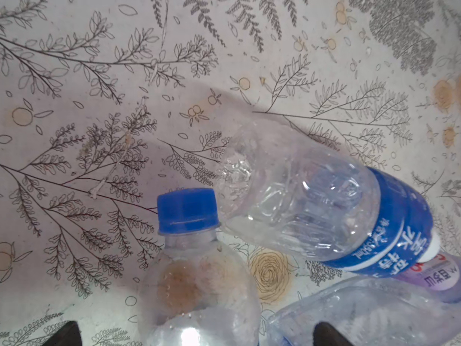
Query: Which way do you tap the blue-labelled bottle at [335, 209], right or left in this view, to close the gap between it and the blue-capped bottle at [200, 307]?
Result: Left
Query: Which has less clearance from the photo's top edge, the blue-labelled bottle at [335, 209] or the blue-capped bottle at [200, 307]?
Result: The blue-labelled bottle
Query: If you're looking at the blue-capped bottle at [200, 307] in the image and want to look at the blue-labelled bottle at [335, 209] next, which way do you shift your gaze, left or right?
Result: Right
